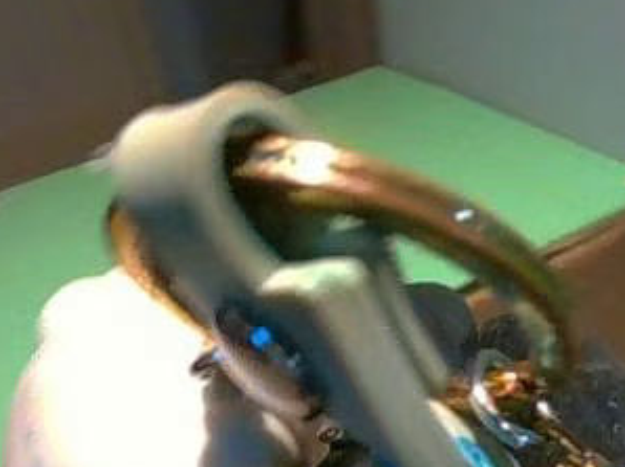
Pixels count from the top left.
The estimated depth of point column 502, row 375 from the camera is 0.072 m.
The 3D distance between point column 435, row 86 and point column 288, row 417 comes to 0.860 m.
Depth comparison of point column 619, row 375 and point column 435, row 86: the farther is point column 435, row 86.
